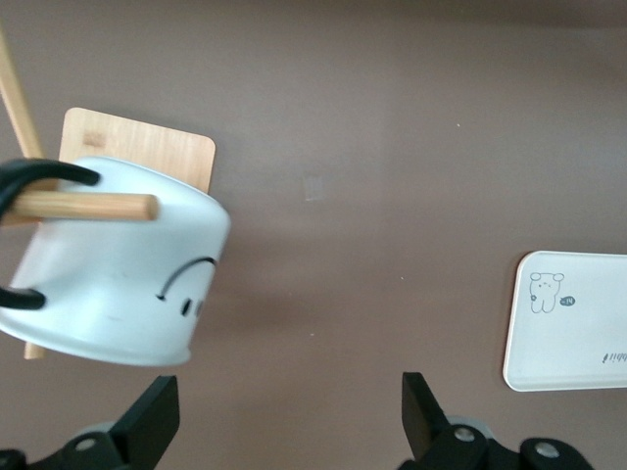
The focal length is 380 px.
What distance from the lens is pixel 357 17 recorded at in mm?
467

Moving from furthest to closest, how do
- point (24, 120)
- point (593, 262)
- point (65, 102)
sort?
1. point (593, 262)
2. point (65, 102)
3. point (24, 120)

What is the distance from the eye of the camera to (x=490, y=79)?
0.51 metres

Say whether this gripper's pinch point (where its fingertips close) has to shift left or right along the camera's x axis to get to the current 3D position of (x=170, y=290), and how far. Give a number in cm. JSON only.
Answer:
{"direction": "left", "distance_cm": 8.3}

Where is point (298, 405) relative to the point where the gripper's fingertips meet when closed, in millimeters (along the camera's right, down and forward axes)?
(-15, 166, 353)

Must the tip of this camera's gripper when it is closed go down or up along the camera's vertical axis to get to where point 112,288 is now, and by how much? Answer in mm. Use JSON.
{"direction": "up", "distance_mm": 34}

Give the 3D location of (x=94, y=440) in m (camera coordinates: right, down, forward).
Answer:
(-0.062, 0.056, 0.105)

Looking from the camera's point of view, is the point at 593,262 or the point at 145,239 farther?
the point at 593,262

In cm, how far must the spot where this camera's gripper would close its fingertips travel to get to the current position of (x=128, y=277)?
12.3

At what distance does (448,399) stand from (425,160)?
35.3 cm

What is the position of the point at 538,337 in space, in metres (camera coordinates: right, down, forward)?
(0.340, 0.150, 0.578)

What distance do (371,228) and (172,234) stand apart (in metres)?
0.31

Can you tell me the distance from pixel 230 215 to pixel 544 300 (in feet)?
1.57

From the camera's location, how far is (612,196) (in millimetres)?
575

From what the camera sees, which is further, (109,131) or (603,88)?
(603,88)

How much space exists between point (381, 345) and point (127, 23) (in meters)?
0.50

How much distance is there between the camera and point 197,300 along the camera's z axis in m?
0.26

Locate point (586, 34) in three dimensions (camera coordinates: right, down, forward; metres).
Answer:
(0.380, -0.288, 0.531)

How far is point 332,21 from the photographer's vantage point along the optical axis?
0.46 m

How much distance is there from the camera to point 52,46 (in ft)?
1.34

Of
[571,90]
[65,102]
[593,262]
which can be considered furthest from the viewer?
[593,262]

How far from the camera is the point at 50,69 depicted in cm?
41.0

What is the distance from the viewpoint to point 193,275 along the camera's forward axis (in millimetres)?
255

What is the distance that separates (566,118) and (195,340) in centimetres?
59.9

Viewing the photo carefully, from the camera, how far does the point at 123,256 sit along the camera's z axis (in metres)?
0.22

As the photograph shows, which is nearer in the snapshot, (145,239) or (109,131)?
(145,239)

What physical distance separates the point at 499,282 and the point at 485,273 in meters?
0.03
